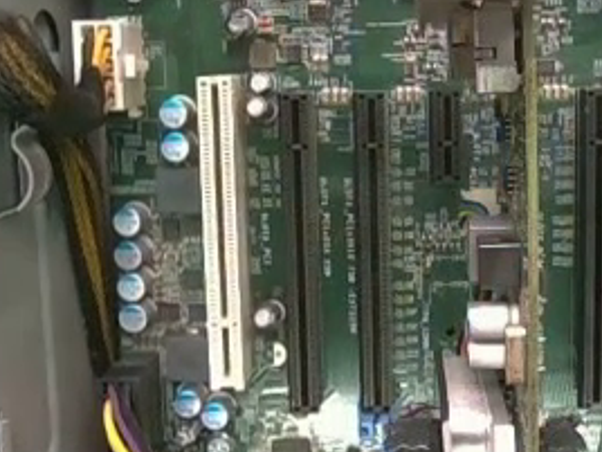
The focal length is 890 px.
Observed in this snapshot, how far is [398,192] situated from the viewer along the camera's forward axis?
247mm

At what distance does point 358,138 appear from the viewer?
9.32 inches

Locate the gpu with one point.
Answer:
(493, 212)

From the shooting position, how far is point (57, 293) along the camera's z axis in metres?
0.24

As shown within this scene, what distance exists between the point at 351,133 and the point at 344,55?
0.071 ft

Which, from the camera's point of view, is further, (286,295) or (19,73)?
(286,295)

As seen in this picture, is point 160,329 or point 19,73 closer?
point 19,73

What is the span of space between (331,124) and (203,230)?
47 millimetres

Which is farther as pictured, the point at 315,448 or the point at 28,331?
the point at 315,448

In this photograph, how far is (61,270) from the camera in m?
0.25

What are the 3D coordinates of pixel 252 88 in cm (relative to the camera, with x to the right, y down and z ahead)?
(-1.2, -3.6, 23.7)

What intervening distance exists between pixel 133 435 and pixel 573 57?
0.15 metres

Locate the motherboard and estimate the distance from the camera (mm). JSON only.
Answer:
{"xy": [389, 32], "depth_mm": 240}

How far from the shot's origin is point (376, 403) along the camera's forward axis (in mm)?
254

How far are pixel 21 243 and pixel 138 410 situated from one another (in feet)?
0.18

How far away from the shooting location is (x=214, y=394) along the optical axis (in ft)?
0.86

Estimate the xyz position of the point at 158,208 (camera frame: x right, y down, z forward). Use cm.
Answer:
(-3.8, -0.5, 25.3)

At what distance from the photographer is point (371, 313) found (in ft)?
0.83

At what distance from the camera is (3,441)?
214mm
